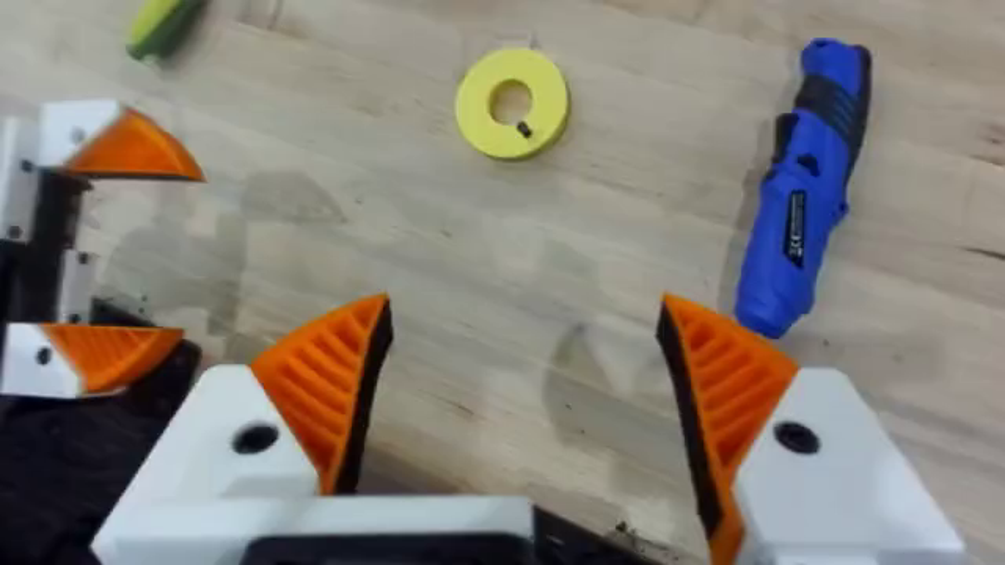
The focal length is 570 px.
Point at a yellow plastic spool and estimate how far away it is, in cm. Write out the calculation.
Location: (504, 140)
Opposite edges: (456, 104), (569, 104)
Apparent size = 569 - 456 = 113 px
True size ~ 9.1 cm
Depth = focal length * true size / apparent size = 570 * 9.1 / 113 = 45.9 cm
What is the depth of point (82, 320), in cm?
37.3
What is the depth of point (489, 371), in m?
0.453
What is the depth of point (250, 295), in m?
0.507
